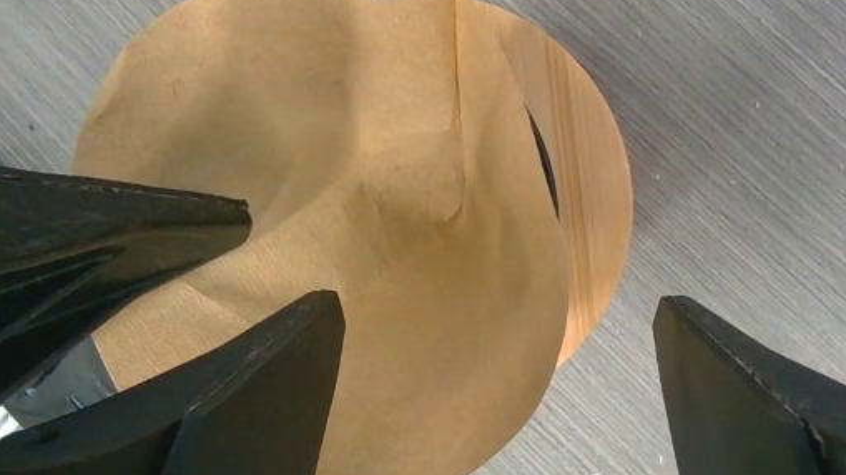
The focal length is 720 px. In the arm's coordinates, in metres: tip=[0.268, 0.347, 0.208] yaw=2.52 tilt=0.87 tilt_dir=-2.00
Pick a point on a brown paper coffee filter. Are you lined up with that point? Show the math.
Brown paper coffee filter: at (303, 98)
Spot straight below the gripper: (493, 310)
Gap right in the picture ≈ -0.041 m
Gap up in the picture ≈ 0.045 m
Picture right, in the arm's axes = (cos(yaw), sin(yaw)) = (cos(2.52), sin(2.52)) = (-0.813, 0.582)
Picture up, in the arm's axes = (-sin(yaw), cos(yaw)) = (-0.582, -0.813)
Move = gap right · picture right + gap up · picture up = -0.041 · (-0.813, 0.582) + 0.045 · (-0.582, -0.813) = (0.007, -0.060) m
New position = tip + move = (0.268, 0.347) + (0.007, -0.060) = (0.275, 0.287) m
Length of the move = √(0.007² + (-0.060)²) = 0.060 m
Lined up (within 0.02 m)? 0.060 ≥ 0.02, so no
